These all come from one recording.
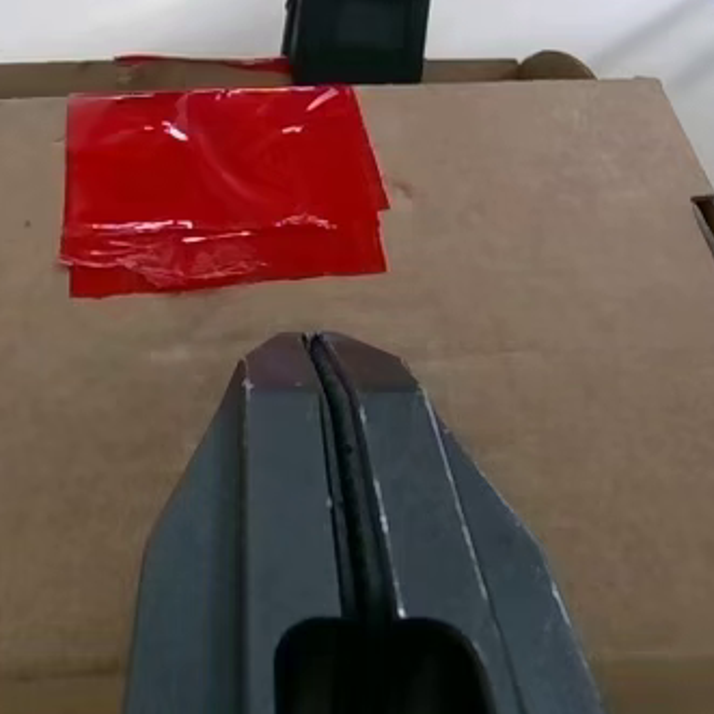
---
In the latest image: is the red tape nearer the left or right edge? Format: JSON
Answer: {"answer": "left"}
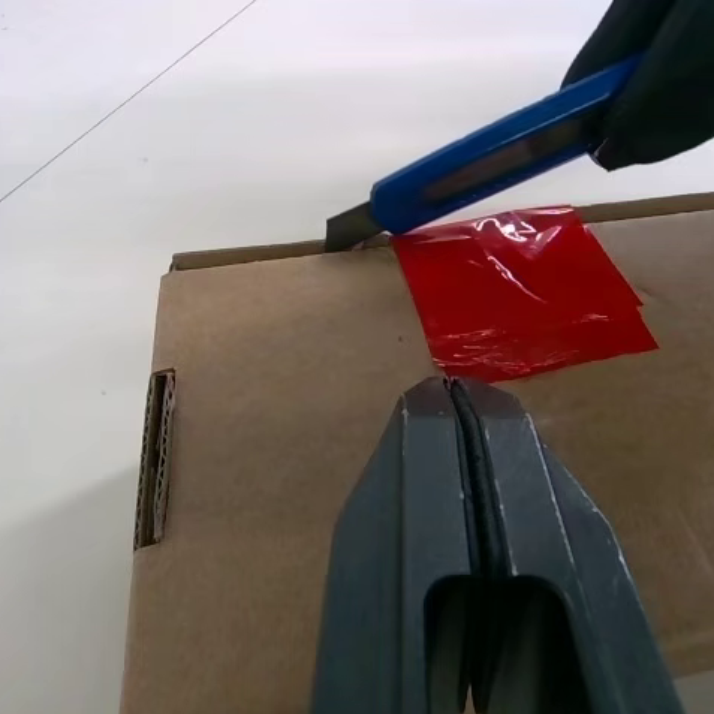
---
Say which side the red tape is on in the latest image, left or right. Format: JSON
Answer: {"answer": "right"}
